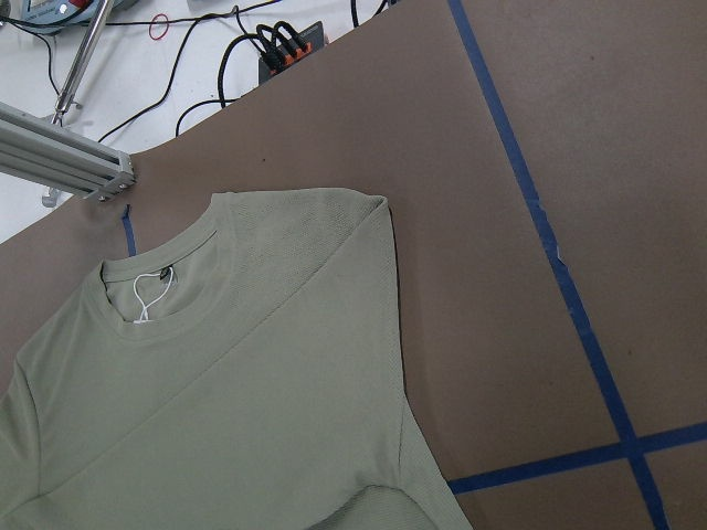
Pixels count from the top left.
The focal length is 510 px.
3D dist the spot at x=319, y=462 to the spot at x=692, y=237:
319 mm
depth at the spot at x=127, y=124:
756 mm
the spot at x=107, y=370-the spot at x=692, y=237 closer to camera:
The spot at x=692, y=237
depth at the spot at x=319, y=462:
417 mm
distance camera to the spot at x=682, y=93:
350 mm
